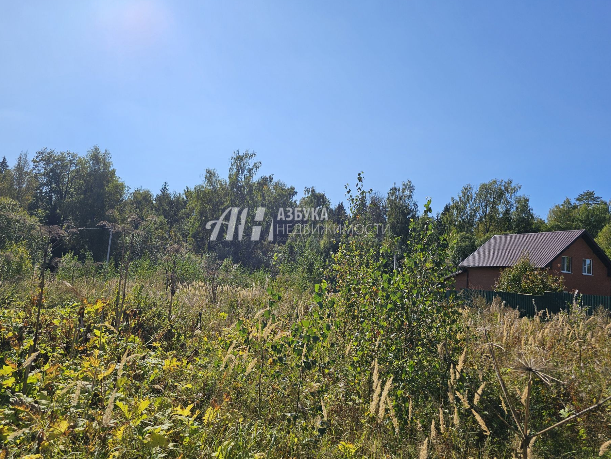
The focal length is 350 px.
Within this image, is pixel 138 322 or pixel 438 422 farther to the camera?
pixel 138 322

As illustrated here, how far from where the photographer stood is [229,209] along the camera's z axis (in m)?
34.4

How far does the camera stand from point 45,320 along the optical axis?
3.99m

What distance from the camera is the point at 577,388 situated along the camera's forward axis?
3.89 m

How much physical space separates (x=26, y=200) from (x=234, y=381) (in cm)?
4180

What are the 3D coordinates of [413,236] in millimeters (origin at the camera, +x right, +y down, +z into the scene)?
(1252, 80, 4097)

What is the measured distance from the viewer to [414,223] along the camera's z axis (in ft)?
13.1

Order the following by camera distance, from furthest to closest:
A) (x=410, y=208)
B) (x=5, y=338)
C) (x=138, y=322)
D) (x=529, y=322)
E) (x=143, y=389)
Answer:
(x=410, y=208), (x=529, y=322), (x=138, y=322), (x=5, y=338), (x=143, y=389)

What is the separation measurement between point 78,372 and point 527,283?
17889 mm

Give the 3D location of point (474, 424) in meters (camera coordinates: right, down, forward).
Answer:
(1.61, 1.86, 3.42)

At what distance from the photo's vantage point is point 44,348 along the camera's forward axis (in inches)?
130

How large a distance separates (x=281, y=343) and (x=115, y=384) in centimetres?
145

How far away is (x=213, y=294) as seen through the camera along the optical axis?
7.32 m

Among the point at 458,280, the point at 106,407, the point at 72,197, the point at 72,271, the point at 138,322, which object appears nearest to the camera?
the point at 106,407

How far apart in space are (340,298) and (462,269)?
26385 millimetres

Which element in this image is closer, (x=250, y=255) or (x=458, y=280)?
(x=458, y=280)

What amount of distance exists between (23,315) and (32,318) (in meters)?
0.20

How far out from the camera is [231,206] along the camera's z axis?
34568 mm

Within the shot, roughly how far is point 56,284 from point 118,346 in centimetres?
477

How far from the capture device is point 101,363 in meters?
2.76

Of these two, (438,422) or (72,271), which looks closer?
(438,422)

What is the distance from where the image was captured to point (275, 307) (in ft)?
18.6

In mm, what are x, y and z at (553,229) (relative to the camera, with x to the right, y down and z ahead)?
(31081, 15, 44769)
